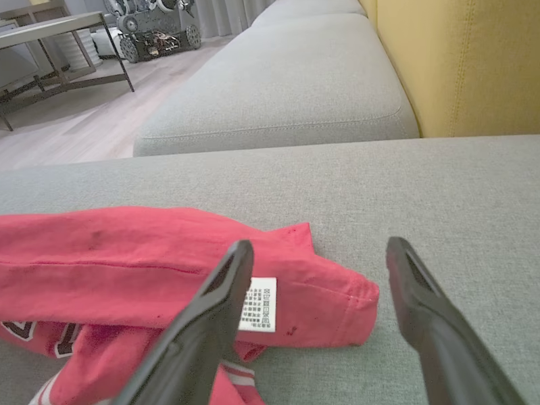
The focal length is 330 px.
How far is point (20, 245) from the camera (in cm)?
17.5
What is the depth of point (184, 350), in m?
0.070
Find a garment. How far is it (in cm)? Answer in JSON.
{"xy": [72, 282], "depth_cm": 17.1}
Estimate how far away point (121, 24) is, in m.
2.808
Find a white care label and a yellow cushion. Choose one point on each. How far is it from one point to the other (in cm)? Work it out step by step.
White care label: pixel (258, 307), depth ≈ 16.9 cm
Yellow cushion: pixel (526, 34), depth ≈ 43.4 cm
Gap in the image plane ≈ 42.9 cm
Depth gap = 43.4 - 16.9 = 26.5 cm
Distance = √(gap in the image plane² + depth gap²) = √(42.9² + 26.5²) = 50.4 cm
